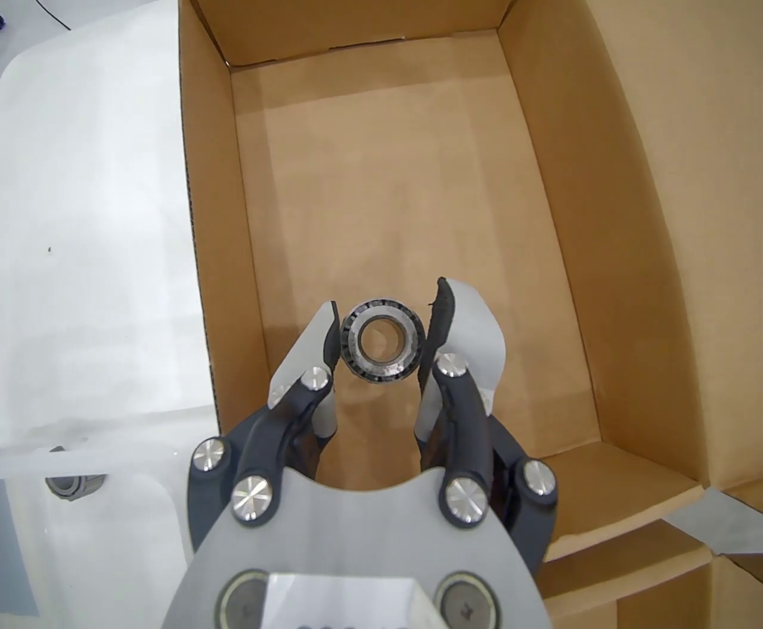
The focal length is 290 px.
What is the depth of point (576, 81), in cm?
14.3
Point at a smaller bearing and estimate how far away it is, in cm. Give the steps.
Location: (393, 363)
Endpoints: (372, 381), (390, 299)
Size in pixels = √((390 - 372)² + (381 - 299)²) = 84 px
Actual size ≈ 3.5 cm
Distance from the camera = focal length · actual size / size in pixels = 290 · 3.5 / 84 = 12.1 cm
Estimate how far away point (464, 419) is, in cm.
7.0
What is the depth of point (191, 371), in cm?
18.3
